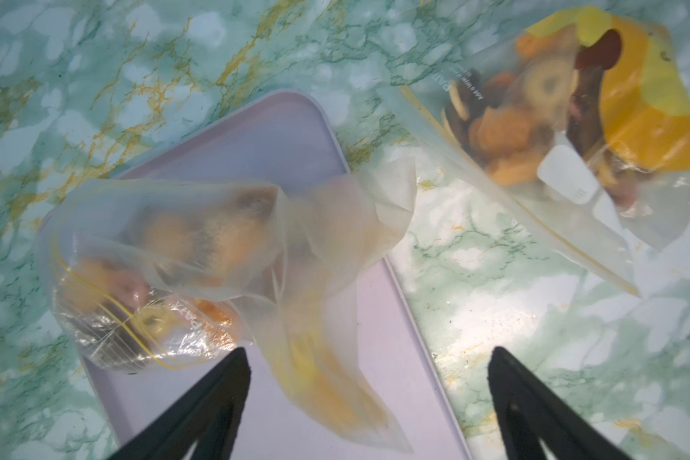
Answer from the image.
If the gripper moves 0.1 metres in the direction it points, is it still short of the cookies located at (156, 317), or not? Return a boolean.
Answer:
false
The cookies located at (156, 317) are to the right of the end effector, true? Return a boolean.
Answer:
false
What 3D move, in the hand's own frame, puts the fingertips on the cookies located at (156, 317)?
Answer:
left 0.137 metres / down 0.047 metres / forward 0.063 metres
